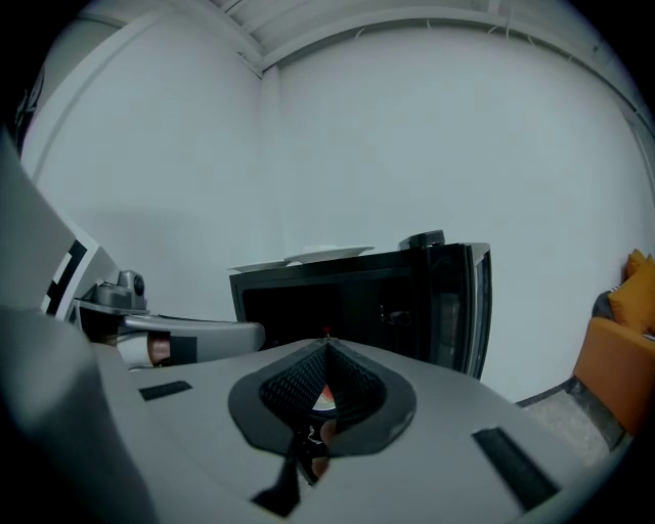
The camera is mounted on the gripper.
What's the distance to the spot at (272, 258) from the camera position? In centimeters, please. 74.6 centimeters or so.
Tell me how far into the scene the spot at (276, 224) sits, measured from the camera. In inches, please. Around 28.7 inches.
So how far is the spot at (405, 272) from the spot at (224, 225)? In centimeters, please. That's roughly 68.1 centimeters.
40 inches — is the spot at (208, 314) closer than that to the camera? yes
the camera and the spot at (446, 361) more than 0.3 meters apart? no
